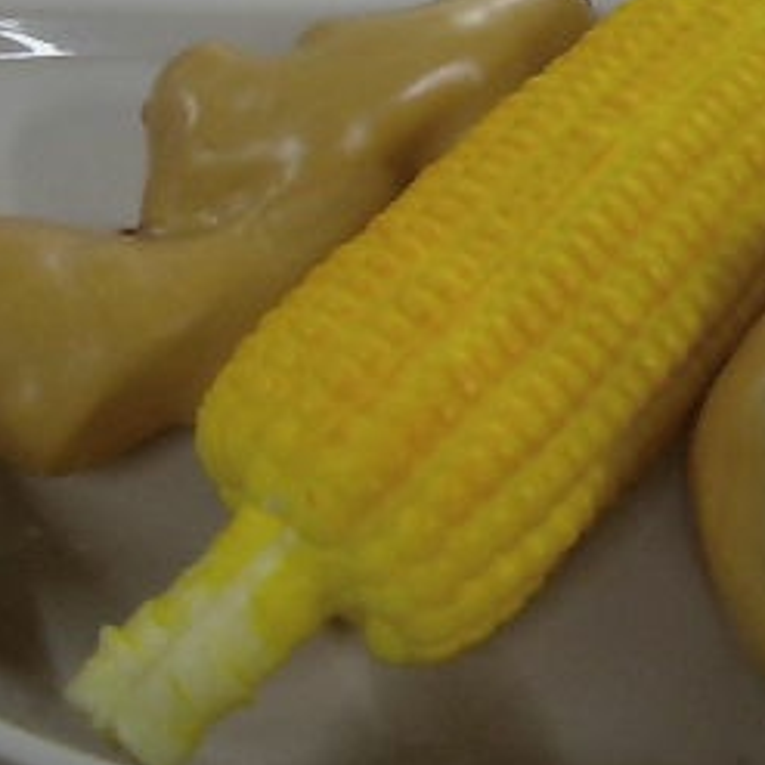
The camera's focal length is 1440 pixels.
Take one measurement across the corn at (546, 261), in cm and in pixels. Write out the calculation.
Physical size ≈ 3.9 cm
Opposite edges: (436, 165), (697, 393)
Size in the image = sqrt((697 - 436)^2 + (393 - 165)^2) = 347 px
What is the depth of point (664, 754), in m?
0.164
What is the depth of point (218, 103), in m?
0.197
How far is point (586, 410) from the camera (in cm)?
15.4
